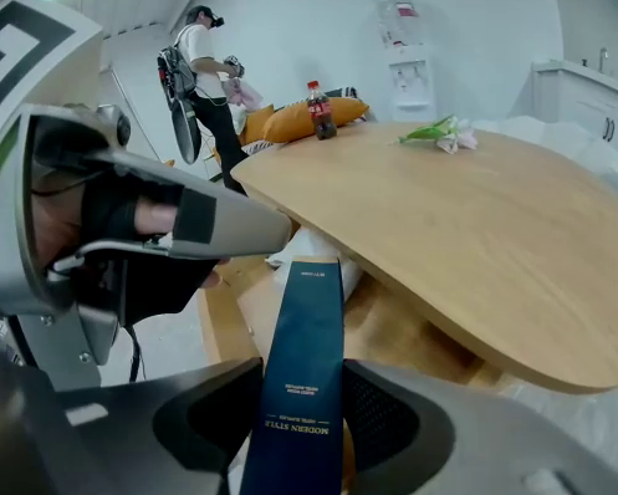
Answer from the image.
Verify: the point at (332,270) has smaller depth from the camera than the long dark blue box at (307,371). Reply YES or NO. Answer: NO
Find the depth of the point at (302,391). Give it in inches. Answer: 3.1 in
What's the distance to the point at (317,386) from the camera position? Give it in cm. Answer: 8.1 cm
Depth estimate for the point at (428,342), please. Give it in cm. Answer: 15.5 cm
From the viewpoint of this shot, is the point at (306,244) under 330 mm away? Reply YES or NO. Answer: YES
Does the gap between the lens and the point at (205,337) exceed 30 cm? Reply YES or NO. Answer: NO
